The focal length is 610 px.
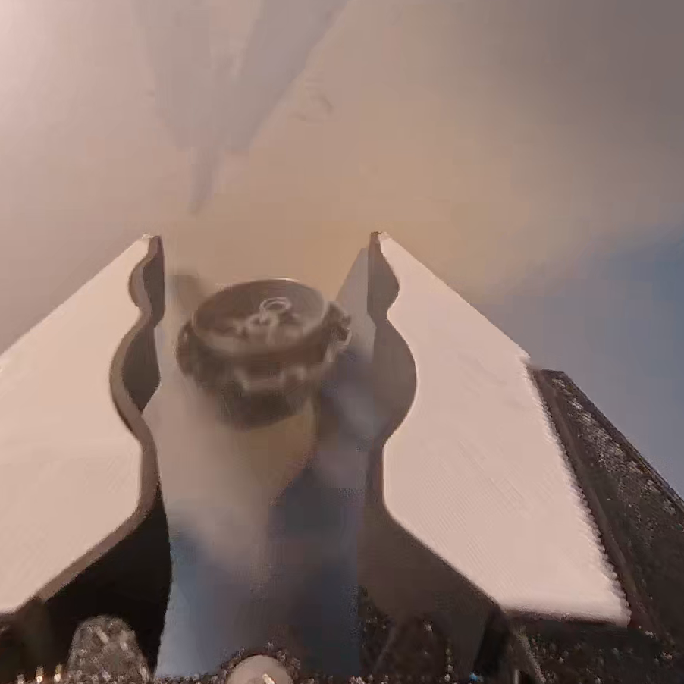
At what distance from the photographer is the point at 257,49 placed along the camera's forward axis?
0.16 m

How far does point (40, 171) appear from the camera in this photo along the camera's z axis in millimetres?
152

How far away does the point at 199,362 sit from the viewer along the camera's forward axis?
15.3cm

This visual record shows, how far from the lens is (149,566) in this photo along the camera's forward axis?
0.07 m

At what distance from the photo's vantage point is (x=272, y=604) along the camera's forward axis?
0.495 feet

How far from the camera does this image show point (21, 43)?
153 millimetres

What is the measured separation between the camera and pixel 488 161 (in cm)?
16.5

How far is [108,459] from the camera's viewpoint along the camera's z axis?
0.08m

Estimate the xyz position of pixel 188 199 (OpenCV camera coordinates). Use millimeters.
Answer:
(-42, -38, 156)

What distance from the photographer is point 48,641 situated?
0.204 feet
